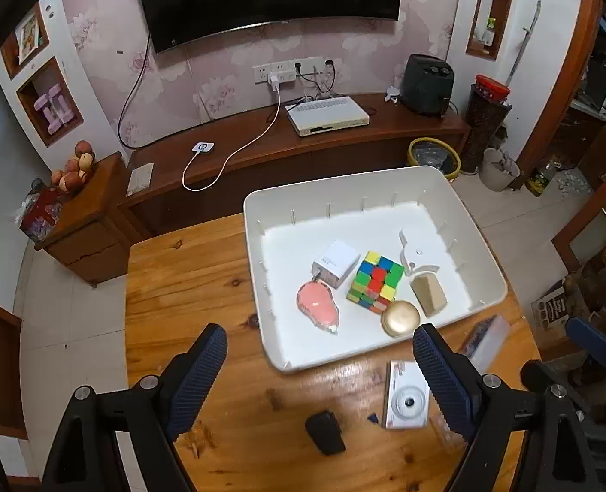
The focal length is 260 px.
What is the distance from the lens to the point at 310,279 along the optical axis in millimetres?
370

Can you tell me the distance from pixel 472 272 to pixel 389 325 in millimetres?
150

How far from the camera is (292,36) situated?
2.871 ft

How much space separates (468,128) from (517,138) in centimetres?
45.4

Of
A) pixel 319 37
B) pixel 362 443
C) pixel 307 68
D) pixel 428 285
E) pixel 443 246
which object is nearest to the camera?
pixel 362 443

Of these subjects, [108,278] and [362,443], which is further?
[108,278]

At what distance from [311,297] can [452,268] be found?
0.227 meters

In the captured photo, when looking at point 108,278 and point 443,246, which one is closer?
point 443,246

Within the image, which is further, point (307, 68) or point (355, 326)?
point (307, 68)

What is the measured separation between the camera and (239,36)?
0.815 meters

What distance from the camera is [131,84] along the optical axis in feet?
2.659

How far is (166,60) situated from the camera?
0.794 m

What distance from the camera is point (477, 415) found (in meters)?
0.054

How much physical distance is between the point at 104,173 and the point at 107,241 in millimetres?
291

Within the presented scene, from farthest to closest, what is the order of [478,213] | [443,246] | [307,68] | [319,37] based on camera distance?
[478,213], [307,68], [319,37], [443,246]

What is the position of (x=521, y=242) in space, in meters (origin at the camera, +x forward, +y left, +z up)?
(1.084, -1.193, 0.030)

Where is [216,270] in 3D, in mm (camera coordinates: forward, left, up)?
(387, 132, -37)

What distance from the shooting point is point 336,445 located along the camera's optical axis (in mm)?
235

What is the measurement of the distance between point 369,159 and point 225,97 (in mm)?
730

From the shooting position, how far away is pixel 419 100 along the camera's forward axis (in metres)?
1.028

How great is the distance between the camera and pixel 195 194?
101.8cm

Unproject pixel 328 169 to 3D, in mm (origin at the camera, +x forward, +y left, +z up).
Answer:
(1122, -111, 336)

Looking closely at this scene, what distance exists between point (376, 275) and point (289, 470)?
27.3 centimetres
